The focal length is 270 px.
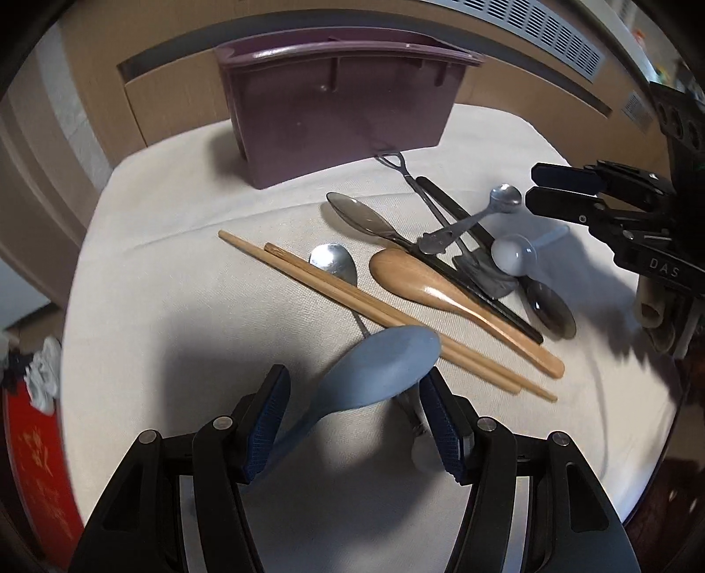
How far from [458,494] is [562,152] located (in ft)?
2.170

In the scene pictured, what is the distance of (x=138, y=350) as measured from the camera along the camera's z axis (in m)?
0.117

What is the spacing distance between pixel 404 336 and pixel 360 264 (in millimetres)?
62

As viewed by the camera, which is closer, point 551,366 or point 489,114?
point 551,366

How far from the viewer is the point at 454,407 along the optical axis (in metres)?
0.082

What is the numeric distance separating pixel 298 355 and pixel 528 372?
0.437 ft

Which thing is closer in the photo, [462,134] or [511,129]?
[462,134]

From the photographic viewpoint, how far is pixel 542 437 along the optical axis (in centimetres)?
11.7

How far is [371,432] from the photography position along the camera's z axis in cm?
11.6

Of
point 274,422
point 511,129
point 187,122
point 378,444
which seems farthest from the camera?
point 511,129

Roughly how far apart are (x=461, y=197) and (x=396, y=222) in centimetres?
6.8

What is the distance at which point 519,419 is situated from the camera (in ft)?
0.401

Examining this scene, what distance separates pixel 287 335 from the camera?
13.3 centimetres

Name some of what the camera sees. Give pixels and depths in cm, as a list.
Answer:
- cloth-covered counter [146, 308]: 12.8 cm
- wooden spoon [441, 290]: 14.7 cm
- blue spoon [375, 375]: 10.2 cm

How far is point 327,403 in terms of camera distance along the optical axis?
104 mm

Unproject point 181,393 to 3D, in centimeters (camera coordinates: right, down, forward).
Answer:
(-8.8, 4.9, 11.2)

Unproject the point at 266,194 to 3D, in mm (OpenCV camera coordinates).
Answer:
(-62, -73, 176)

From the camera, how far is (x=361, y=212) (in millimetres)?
165
